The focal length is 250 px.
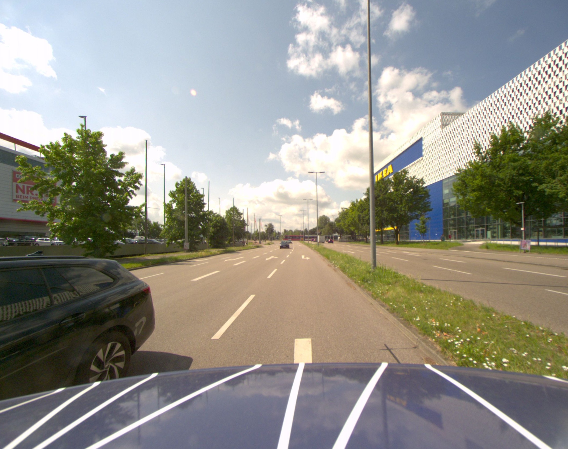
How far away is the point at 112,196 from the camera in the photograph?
21.1m

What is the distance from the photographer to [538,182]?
891 inches

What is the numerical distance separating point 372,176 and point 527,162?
2446 centimetres

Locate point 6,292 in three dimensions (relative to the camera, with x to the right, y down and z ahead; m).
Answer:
(-2.16, 0.54, 2.06)

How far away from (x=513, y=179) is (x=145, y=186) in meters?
36.0

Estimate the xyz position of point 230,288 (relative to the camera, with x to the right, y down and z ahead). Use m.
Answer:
(-1.86, 2.24, 8.62)

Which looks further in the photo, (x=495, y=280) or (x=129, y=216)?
(x=129, y=216)

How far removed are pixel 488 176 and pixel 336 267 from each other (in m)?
23.0

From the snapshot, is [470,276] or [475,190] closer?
[470,276]

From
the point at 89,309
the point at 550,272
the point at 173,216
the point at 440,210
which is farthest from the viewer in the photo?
the point at 440,210

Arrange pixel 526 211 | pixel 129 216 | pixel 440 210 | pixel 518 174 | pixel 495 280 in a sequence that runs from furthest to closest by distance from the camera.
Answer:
pixel 440 210 > pixel 526 211 > pixel 518 174 > pixel 129 216 > pixel 495 280

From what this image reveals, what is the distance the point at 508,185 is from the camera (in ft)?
77.4

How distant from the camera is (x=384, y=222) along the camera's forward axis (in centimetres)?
5783

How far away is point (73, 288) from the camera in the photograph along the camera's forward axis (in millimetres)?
2562

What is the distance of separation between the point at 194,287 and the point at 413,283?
25.0 feet

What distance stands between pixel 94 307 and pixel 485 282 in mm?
10872

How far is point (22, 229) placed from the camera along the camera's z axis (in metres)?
71.3

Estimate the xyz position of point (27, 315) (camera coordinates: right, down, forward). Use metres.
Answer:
(-2.02, 0.73, 2.06)

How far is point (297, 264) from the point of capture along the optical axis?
1591 cm

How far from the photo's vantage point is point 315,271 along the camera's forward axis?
476 inches

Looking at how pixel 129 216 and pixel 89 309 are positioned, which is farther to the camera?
pixel 129 216

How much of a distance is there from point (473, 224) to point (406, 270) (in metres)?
78.9

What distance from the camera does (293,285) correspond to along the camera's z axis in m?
8.67
